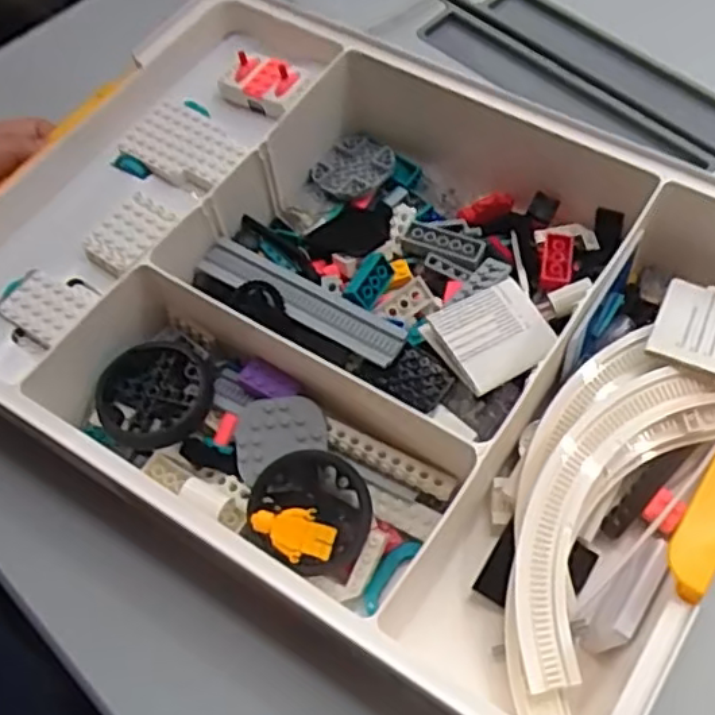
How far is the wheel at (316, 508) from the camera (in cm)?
37.0
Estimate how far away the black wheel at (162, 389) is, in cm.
39.7
